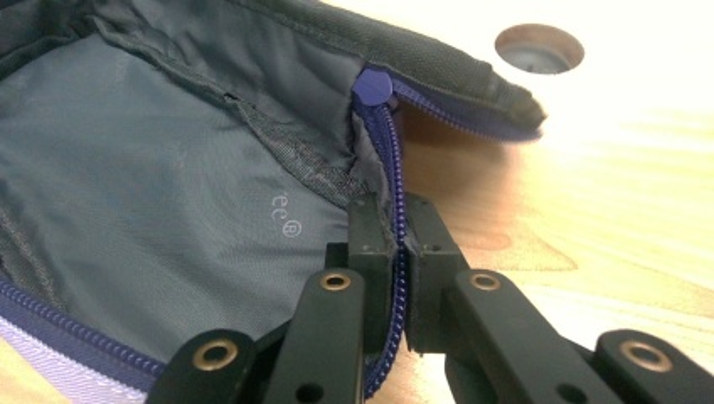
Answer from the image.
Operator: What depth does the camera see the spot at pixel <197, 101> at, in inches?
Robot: Its depth is about 6.1 inches.
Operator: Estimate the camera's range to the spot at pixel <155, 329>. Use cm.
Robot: 9.4 centimetres, roughly.
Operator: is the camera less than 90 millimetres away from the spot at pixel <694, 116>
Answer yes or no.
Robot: no
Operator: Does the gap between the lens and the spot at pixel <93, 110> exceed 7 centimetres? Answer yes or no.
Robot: yes
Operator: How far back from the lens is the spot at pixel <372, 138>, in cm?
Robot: Depth: 9.3 centimetres.
